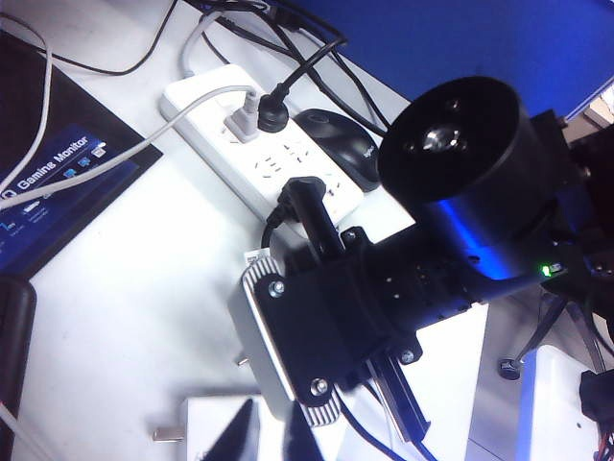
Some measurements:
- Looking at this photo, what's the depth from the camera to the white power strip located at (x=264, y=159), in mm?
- 379mm
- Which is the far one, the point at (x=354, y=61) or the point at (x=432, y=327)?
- The point at (x=354, y=61)
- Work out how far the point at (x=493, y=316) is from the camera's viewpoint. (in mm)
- 1652mm
